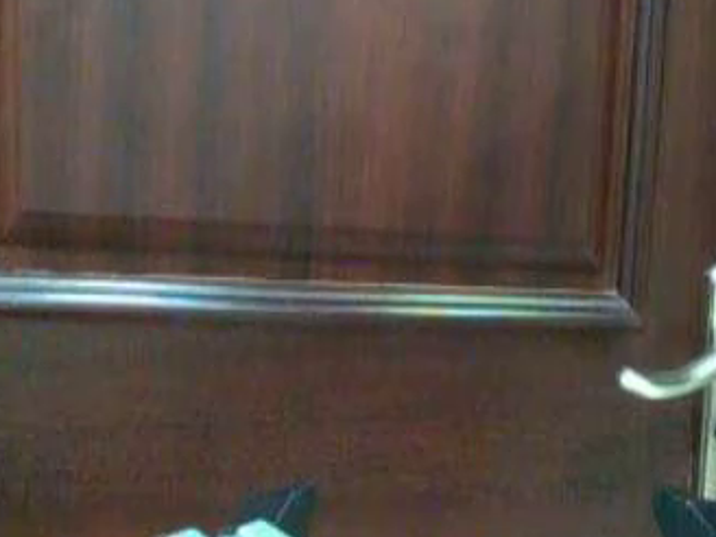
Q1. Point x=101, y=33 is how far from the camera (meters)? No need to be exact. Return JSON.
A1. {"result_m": 0.44}

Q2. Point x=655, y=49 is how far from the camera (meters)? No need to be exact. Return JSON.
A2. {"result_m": 0.45}

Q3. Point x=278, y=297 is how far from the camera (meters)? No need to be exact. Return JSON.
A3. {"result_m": 0.46}

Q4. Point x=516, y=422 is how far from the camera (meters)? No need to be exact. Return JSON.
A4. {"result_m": 0.48}

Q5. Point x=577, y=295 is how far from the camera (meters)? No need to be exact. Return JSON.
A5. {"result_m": 0.47}

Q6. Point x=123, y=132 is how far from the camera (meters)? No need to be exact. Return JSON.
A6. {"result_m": 0.45}

